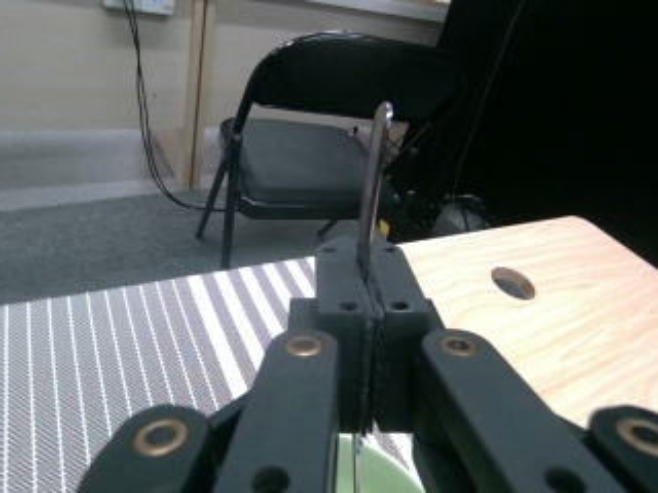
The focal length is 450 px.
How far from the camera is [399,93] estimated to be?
0.890 metres

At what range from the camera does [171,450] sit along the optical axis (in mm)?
52

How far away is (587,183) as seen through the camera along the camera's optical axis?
126.6cm

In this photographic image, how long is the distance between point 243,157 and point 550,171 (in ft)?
3.027

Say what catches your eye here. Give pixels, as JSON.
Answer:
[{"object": "handle", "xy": [375, 175]}]

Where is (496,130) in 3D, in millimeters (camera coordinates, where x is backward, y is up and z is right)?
(-1488, 384, 551)

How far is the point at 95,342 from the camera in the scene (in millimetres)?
299

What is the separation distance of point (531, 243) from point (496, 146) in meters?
1.041

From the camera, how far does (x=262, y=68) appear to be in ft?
2.404

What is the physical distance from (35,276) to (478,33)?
137.6 cm

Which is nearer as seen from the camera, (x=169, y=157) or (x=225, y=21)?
(x=225, y=21)

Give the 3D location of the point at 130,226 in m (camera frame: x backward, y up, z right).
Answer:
(-1.321, 0.059, -0.599)

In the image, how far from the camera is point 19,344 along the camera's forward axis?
28.3cm

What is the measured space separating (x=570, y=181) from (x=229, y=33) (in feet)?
3.553

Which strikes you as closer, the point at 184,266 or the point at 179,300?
the point at 179,300

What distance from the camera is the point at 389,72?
0.830 metres

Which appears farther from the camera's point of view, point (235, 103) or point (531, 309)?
point (235, 103)

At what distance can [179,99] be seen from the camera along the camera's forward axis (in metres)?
1.338
